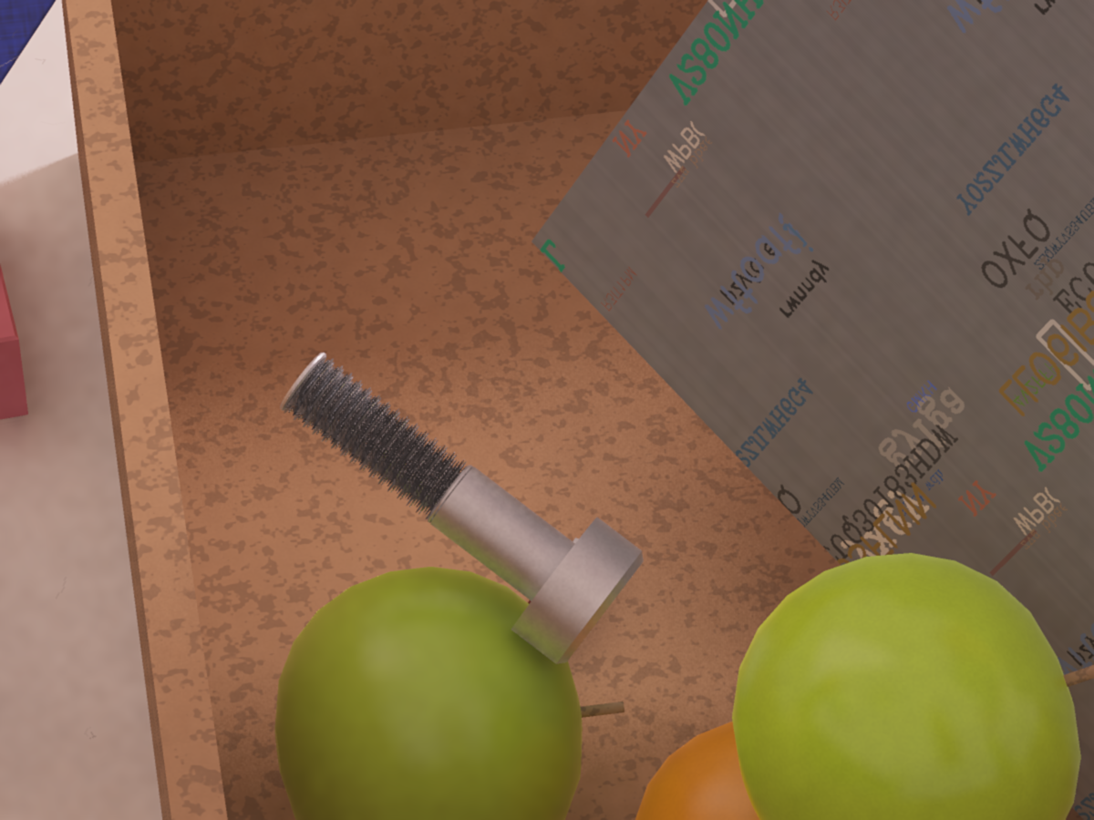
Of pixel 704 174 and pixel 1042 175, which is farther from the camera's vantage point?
pixel 704 174

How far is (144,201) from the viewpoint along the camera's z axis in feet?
3.354

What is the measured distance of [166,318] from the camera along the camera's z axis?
3.246ft

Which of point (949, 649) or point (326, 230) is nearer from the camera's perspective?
point (949, 649)

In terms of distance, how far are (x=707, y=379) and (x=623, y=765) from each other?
0.094m

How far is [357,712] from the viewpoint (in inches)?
31.81

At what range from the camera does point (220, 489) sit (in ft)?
3.099

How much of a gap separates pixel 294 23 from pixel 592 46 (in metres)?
0.082

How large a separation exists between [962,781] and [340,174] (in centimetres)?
35.6

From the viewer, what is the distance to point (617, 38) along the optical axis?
1032 millimetres

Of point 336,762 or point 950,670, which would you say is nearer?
point 950,670

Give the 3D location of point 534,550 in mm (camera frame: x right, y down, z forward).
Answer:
(-3, 30, 809)

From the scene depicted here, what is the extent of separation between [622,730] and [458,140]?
21.7 cm

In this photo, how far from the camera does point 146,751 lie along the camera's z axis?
2.911 ft

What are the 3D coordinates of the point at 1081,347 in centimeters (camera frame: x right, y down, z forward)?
(11.0, -1.3, 78.7)

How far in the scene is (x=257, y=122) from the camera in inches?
40.60

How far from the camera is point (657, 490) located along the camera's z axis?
94.5 cm
